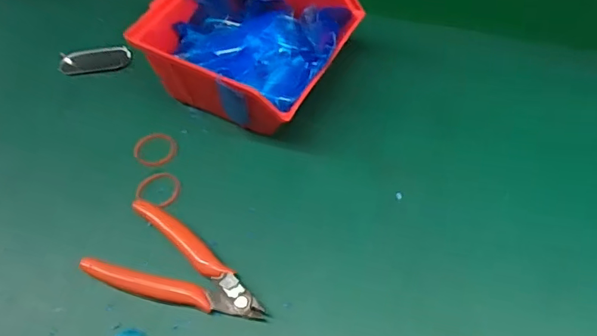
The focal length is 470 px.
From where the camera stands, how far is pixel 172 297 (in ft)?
1.016

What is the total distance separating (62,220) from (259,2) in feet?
0.734

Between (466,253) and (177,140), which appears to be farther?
(177,140)

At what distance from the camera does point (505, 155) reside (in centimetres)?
32.8

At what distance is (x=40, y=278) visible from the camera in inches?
13.57

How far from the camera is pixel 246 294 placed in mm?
297

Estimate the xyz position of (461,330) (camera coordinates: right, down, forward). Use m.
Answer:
(0.100, 0.100, 0.273)

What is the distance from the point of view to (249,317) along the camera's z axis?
294 millimetres

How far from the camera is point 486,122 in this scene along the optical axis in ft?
1.136

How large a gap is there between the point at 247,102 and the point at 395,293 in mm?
159

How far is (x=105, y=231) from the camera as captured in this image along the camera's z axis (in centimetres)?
36.4

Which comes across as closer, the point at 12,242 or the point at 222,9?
the point at 12,242

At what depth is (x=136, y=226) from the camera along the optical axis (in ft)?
1.183

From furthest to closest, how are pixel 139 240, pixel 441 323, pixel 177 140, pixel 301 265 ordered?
pixel 177 140
pixel 139 240
pixel 301 265
pixel 441 323

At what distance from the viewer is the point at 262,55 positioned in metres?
0.385

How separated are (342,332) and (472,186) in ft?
0.447

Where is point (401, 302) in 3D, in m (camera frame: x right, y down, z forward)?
(0.066, 0.085, 0.287)

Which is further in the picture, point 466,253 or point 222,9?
point 222,9

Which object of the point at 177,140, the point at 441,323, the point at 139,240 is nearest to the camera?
the point at 441,323

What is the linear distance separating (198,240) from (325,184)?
0.094 m

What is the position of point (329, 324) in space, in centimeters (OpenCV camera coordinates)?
(2.0, 9.7, 28.4)

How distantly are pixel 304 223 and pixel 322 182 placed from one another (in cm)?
3.5

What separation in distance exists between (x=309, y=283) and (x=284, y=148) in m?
0.111
